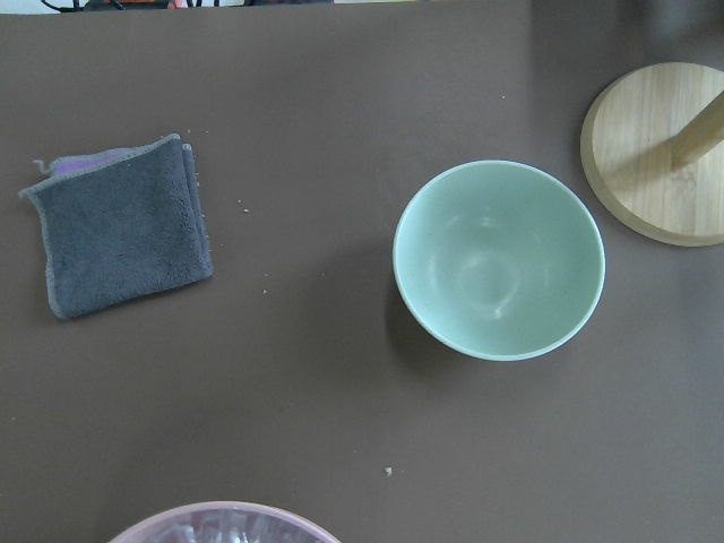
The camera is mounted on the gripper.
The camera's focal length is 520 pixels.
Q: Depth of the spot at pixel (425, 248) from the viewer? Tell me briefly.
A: 14.7 inches.
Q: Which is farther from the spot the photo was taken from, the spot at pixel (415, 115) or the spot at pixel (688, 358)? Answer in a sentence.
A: That's the spot at pixel (415, 115).
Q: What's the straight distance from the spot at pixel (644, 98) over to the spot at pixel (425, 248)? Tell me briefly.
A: Just about 8.4 inches.
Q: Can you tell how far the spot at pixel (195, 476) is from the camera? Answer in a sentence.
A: The camera is 14.5 inches from the spot at pixel (195, 476).
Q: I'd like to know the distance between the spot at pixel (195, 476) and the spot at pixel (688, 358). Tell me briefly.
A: About 14.1 inches apart.
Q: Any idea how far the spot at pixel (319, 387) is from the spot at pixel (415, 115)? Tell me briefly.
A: Roughly 9.0 inches.
